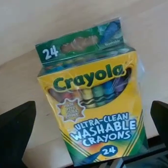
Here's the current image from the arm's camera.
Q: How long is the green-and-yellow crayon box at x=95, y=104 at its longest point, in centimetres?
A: About 12 cm
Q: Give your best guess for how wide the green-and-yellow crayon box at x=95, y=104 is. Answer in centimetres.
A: About 7 cm
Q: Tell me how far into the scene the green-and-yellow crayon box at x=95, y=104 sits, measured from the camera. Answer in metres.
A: About 0.13 m
